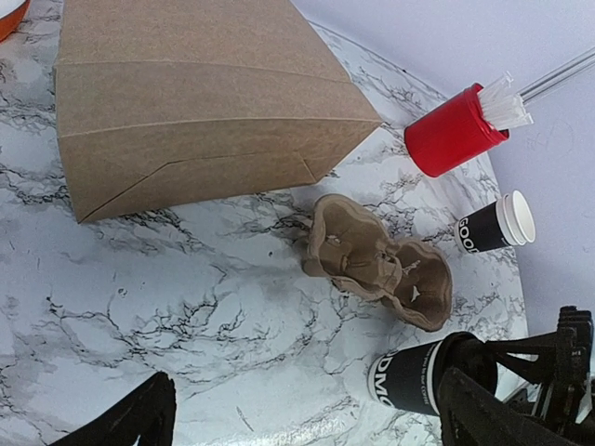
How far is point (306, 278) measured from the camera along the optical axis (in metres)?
0.319

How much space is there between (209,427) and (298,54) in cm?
33.6

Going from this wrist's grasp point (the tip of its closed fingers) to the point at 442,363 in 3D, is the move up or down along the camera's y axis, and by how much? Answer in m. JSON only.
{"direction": "down", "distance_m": 0.062}

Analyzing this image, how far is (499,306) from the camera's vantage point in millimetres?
533

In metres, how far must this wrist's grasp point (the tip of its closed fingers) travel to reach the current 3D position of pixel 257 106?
0.174

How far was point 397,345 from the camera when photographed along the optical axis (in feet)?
1.175

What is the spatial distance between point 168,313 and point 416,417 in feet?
1.081

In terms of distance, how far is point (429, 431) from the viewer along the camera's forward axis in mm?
344

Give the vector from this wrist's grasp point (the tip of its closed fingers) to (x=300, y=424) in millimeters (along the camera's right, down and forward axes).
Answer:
(-4, 136, 171)

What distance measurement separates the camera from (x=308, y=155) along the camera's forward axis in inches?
11.10

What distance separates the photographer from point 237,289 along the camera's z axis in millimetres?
277

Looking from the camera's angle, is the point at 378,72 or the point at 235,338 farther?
the point at 378,72

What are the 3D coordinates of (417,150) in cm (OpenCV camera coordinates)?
(19.0, -13.1, 48.6)

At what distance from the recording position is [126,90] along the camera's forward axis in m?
0.148

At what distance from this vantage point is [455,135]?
1.404 feet

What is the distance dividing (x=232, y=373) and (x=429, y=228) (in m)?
0.358

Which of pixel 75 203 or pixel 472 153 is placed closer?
pixel 75 203

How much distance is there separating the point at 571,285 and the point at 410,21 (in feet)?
2.310

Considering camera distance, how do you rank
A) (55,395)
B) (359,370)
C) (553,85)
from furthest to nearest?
(553,85), (359,370), (55,395)

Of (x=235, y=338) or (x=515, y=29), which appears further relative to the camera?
(x=515, y=29)

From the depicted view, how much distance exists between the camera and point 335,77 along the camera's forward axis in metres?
0.270

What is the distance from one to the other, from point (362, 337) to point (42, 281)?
12.58 inches

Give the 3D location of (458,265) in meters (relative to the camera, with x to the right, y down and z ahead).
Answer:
(0.262, 0.061, 0.483)

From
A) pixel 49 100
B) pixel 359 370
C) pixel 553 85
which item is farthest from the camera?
pixel 553 85

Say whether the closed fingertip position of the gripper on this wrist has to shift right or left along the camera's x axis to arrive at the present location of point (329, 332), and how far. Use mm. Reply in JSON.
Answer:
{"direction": "right", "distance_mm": 26}

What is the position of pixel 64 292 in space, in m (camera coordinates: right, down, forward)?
(-0.189, 0.050, 0.196)

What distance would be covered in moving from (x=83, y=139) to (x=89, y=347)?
0.161 meters
